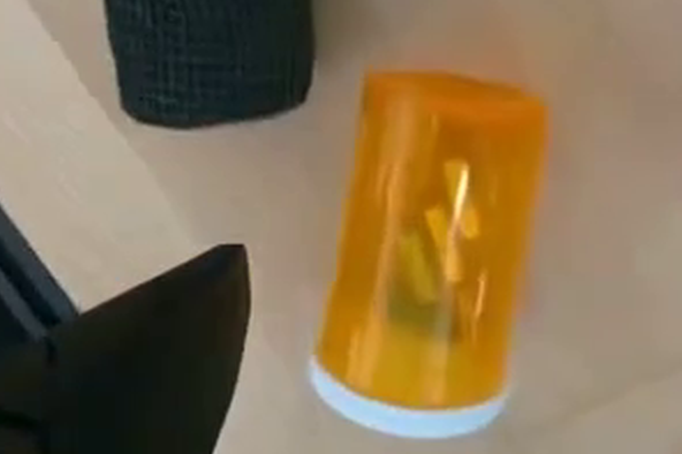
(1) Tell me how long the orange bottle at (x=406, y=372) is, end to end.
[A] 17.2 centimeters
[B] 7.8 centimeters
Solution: B
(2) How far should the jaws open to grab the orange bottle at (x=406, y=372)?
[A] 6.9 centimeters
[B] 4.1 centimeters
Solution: B
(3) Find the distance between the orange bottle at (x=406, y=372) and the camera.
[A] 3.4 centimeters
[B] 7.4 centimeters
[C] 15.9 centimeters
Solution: C
